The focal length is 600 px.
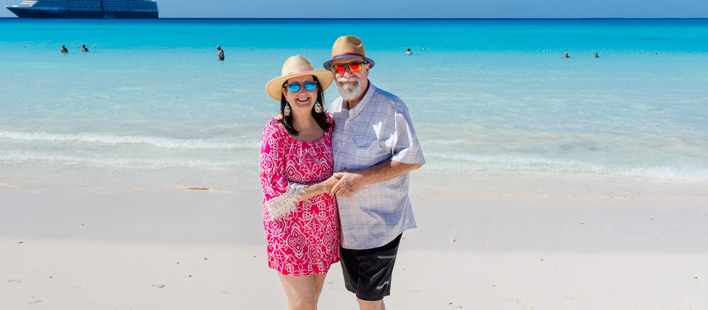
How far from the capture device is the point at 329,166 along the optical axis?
2.77 metres

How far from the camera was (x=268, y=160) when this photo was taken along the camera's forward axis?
8.75ft

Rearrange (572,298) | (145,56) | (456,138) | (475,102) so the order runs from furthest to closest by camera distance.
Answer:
(145,56) > (475,102) > (456,138) > (572,298)

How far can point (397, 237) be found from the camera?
2878 mm

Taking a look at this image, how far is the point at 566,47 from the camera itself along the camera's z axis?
4134 centimetres

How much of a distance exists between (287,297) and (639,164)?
6.87 metres

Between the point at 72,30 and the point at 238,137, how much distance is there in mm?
65808

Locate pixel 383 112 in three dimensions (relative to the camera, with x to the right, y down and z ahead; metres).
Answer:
(0.13, -0.20, 2.76)

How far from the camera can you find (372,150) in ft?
8.98

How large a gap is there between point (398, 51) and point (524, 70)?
13.4m

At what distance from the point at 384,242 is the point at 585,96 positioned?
14.4 m

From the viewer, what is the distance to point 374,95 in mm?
2771

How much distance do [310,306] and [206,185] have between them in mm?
4375

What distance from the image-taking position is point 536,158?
8.62 m

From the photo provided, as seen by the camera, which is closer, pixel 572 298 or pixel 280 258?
pixel 280 258

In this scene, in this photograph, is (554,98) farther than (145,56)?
No

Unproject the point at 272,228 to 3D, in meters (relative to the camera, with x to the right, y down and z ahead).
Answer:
(-0.38, 0.34, 2.75)

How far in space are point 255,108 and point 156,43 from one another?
3156 centimetres

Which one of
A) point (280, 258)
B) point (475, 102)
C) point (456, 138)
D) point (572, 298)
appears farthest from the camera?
point (475, 102)

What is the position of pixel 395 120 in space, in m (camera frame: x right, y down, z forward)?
(0.19, -0.16, 2.75)

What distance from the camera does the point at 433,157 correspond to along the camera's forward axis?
8.56 m

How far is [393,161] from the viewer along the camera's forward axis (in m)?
2.70

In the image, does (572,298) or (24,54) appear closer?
(572,298)
